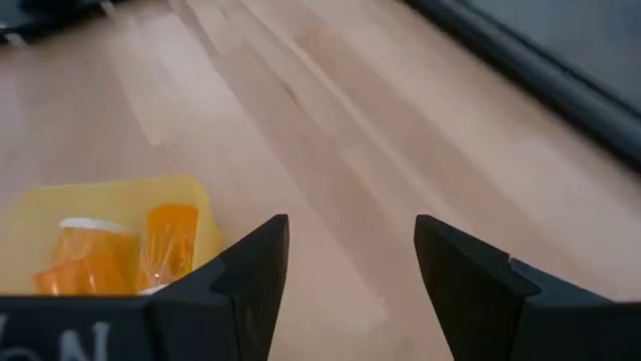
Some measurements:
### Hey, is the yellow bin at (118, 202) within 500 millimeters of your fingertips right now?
Yes

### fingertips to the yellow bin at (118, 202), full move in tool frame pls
153 millimeters left; 38 millimeters down; 110 millimeters forward

